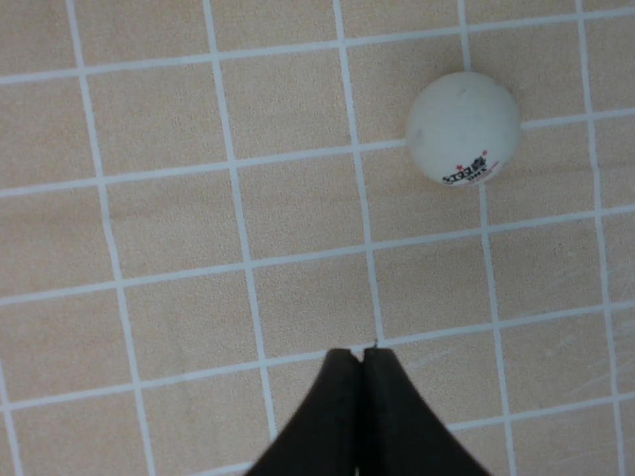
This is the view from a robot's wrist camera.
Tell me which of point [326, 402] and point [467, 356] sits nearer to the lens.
point [326, 402]

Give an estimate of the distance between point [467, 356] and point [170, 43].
approx. 16.6 cm

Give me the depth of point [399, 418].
approx. 8.7 cm

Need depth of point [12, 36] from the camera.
approx. 21.8 cm

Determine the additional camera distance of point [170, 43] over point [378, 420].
approx. 13.5 cm

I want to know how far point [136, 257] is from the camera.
approx. 22.6 cm

